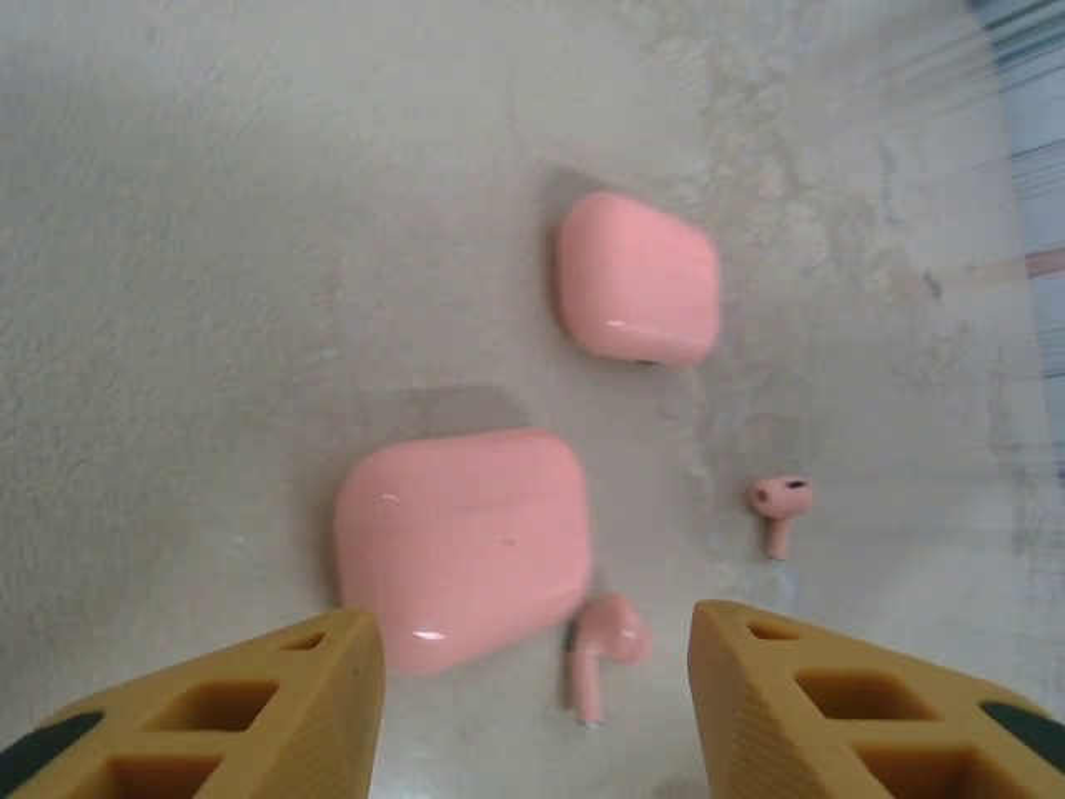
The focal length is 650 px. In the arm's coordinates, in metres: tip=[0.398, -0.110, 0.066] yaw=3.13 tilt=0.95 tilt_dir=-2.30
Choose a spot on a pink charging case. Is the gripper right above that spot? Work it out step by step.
Pink charging case: at (463, 541)
Where the gripper would land: (414, 612)
Gap right in the image ~ 0.010 m
Gap up in the image ~ 0.012 m
Image right, in the arm's axes = (cos(yaw), sin(yaw)) = (cos(3.13), sin(3.13)) = (-1.000, 0.012)
Image up, in the arm's axes = (-sin(yaw), cos(yaw)) = (-0.012, -1.000)
Move = gap right * image right + gap up * image up = 0.010 * (-1.000, 0.012) + 0.012 * (-0.012, -1.000) = (-0.010, -0.012) m
Goal = tip + move = (0.398, -0.110) + (-0.010, -0.012) = (0.388, -0.122) m
Distance to move = sqrt((-0.010)**2 + (-0.012)**2) = 0.016 m
Lined up (within 0.02 m)? 0.016 < 0.02, so yes
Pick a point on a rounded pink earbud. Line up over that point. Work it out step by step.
Rounded pink earbud: at (608, 628)
Where the gripper would land: (414, 612)
Gap right in the image ~ 0.063 m
Gap up in the image ~ -0.009 m
Image right, in the arm's axes = (cos(yaw), sin(yaw)) = (cos(3.13), sin(3.13)) = (-1.000, 0.012)
Image up, in the arm's axes = (-sin(yaw), cos(yaw)) = (-0.012, -1.000)
Move = gap right * image right + gap up * image up = 0.063 * (-1.000, 0.012) + (-0.009) * (-0.012, -1.000) = (-0.063, 0.010) m
Goal = tip + move = (0.398, -0.110) + (-0.063, 0.010) = (0.335, -0.100) m
Distance to move = sqrt((-0.063)**2 + 0.010**2) = 0.064 m
Lined up already (within 0.02 m)? 0.064 >= 0.02, so no
